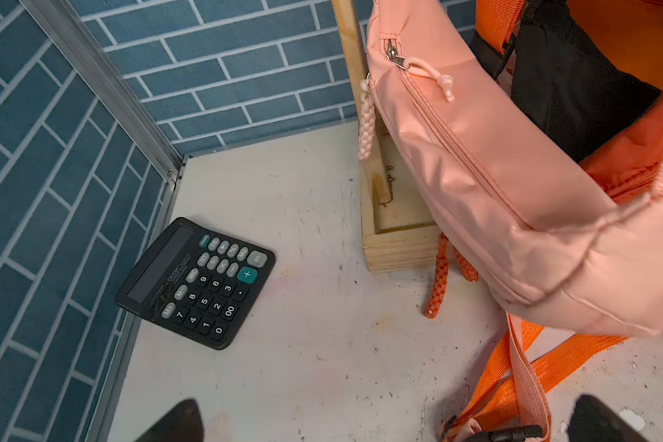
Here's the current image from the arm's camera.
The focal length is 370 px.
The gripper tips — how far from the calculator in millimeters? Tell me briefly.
That's about 412 mm.
